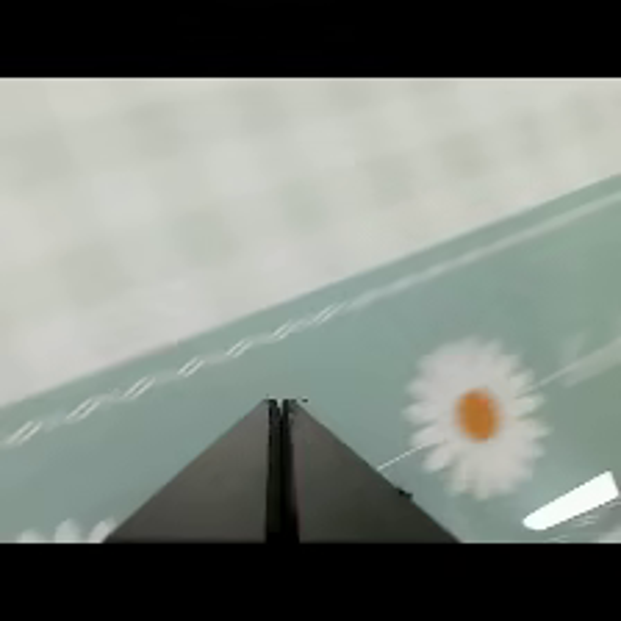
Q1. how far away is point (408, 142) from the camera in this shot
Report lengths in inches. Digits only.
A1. 19

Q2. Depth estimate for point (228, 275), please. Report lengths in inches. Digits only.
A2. 17

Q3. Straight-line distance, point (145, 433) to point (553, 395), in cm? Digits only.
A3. 31

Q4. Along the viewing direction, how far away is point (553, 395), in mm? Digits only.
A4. 514

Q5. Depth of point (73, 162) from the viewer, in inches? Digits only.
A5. 15

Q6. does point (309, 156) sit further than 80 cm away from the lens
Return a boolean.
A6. False

